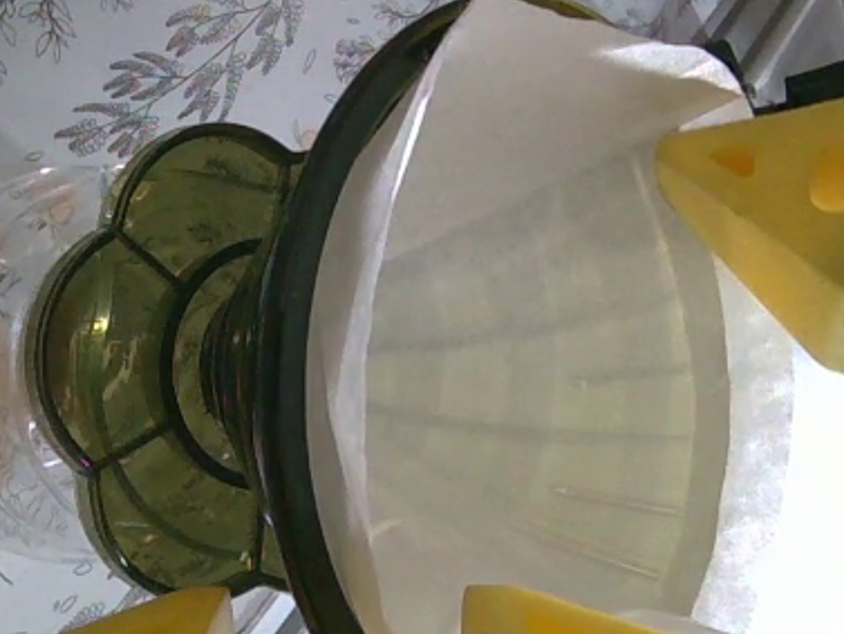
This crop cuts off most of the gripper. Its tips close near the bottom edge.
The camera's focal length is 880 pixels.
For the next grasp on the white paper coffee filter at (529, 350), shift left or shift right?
right
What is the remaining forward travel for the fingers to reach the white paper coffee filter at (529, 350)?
about 2.5 in
